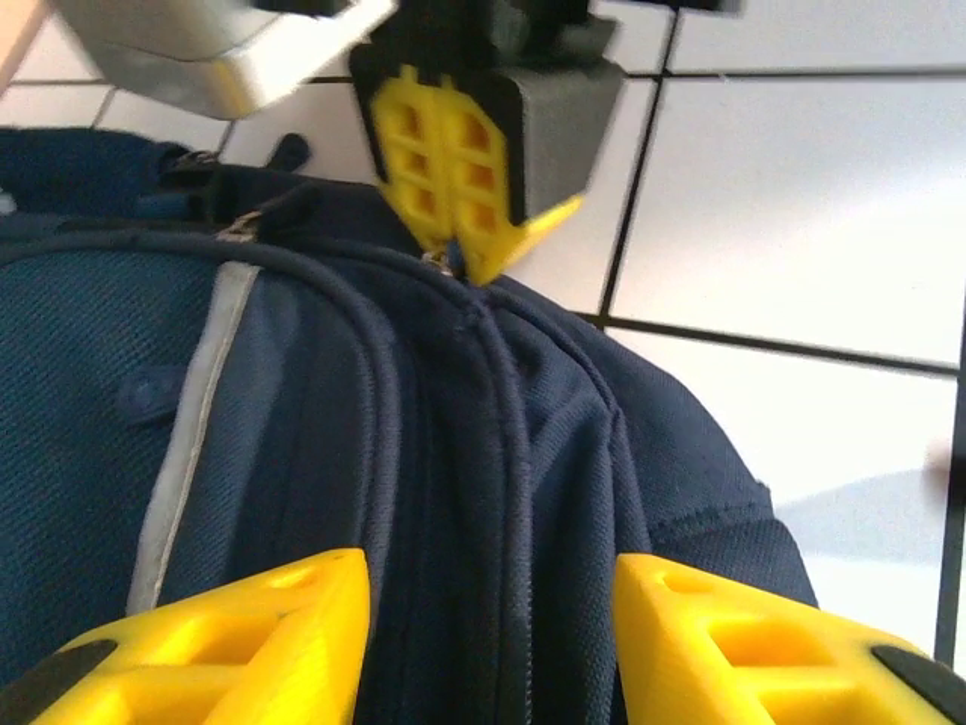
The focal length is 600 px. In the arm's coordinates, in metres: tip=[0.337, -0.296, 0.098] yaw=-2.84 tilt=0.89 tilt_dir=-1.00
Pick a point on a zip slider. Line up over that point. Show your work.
Zip slider: at (243, 230)
Spot straight below the gripper: (498, 584)
Offset right in the image ≈ -0.067 m
Offset up in the image ≈ 0.085 m
Image right, in the arm's axes = (cos(yaw), sin(yaw)) = (cos(-2.84), sin(-2.84)) = (-0.955, -0.297)
Image up, in the arm's axes = (-sin(yaw), cos(yaw)) = (0.297, -0.955)
Move = offset right · image right + offset up · image up = -0.067 · (-0.955, -0.297) + 0.085 · (0.297, -0.955) = (0.089, -0.061) m
New position = tip + move = (0.337, -0.296) + (0.089, -0.061) = (0.426, -0.357) m
Distance to move = √(0.089² + (-0.061)²) = 0.108 m
Already lined up (within 0.02 m)? 0.108 ≥ 0.02, so no
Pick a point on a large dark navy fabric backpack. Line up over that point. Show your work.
Large dark navy fabric backpack: at (263, 391)
Spot straight below the gripper: (498, 584)
Offset right in the image ≈ -0.050 m
Offset up in the image ≈ 0.039 m
Image right, in the arm's axes = (cos(yaw), sin(yaw)) = (cos(-2.84), sin(-2.84)) = (-0.955, -0.297)
Image up, in the arm's axes = (-sin(yaw), cos(yaw)) = (0.297, -0.955)
Move = offset right · image right + offset up · image up = -0.050 · (-0.955, -0.297) + 0.039 · (0.297, -0.955) = (0.059, -0.022) m
New position = tip + move = (0.337, -0.296) + (0.059, -0.022) = (0.396, -0.318) m
Distance to move = √(0.059² + (-0.022)²) = 0.063 m
Already lined up (within 0.02 m)? 0.063 ≥ 0.02, so no
